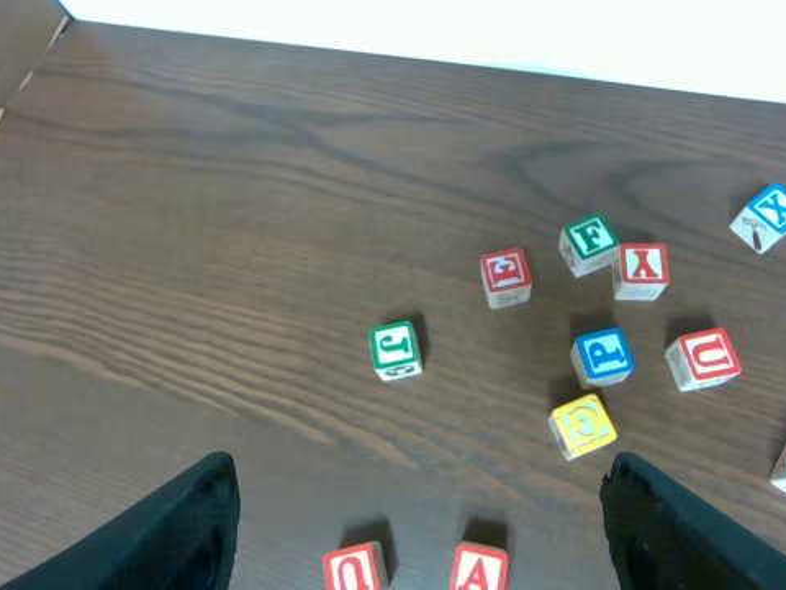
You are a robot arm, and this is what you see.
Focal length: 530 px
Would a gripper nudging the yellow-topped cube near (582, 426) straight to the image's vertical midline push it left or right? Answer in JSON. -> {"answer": "left"}
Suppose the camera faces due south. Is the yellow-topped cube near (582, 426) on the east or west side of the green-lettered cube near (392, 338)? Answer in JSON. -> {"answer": "west"}
